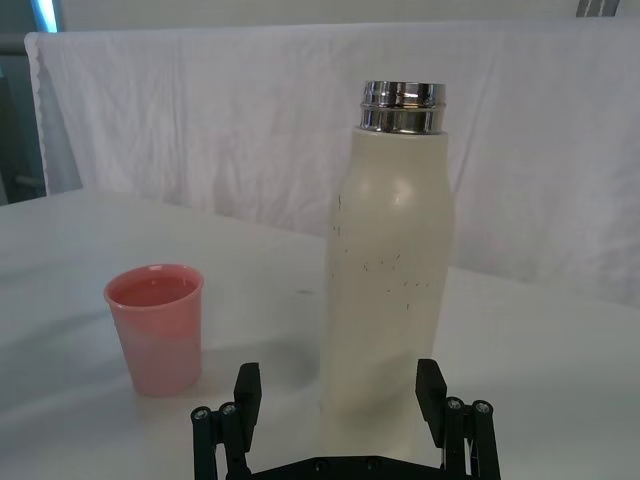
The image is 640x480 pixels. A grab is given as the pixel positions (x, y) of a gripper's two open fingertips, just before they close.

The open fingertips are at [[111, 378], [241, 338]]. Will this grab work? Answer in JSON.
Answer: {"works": false, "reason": "misses"}

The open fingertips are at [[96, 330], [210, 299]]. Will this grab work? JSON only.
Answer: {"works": true}

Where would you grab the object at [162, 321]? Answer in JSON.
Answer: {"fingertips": [[92, 331], [221, 308]]}

